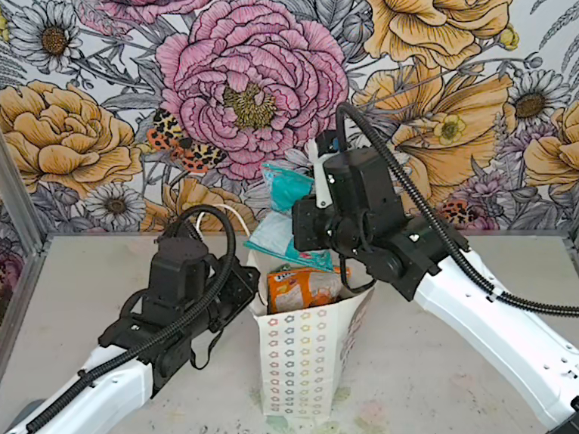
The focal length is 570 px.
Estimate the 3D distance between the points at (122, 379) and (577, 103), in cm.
94.1
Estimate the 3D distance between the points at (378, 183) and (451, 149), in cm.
58.4
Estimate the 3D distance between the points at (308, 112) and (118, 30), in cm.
34.7
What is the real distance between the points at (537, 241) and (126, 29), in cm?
91.4
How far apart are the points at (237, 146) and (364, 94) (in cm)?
25.7
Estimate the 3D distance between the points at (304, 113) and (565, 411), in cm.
72.8
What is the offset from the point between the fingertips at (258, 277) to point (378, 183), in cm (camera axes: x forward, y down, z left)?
-24.4, -9.3, -13.6
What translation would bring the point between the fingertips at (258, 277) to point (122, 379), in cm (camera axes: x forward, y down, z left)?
-28.5, 10.5, 11.8
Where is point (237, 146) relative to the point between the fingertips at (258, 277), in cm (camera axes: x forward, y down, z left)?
26.4, -25.7, 5.4
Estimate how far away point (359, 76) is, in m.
1.00
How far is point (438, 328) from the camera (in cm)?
110.1
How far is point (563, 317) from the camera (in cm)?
53.0
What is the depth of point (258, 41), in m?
0.95
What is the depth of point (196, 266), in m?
0.64
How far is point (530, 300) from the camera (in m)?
0.53
